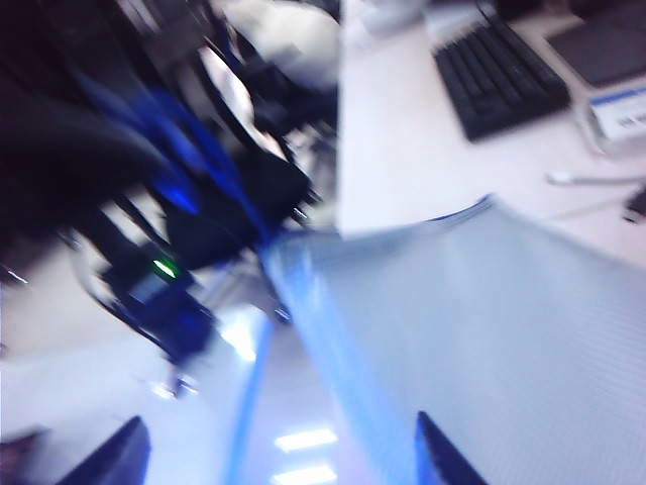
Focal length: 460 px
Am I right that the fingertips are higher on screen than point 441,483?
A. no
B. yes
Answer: B
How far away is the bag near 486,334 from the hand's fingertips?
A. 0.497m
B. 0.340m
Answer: B
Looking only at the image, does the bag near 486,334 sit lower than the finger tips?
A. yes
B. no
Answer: B
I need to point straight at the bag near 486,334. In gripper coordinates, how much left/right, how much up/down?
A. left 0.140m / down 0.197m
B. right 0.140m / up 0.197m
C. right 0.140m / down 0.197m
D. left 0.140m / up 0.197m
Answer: C
